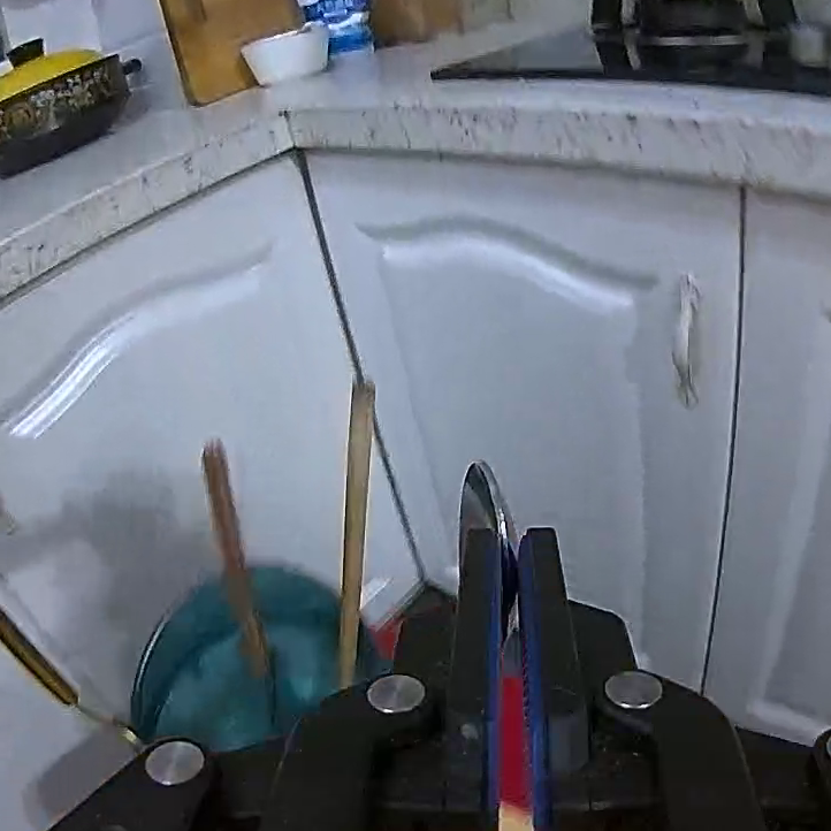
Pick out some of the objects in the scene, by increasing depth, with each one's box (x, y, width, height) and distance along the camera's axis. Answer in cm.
1. teal bucket: [130, 565, 258, 188]; 28.7 cm
2. white bowl: [242, 23, 87, 63]; 77.8 cm

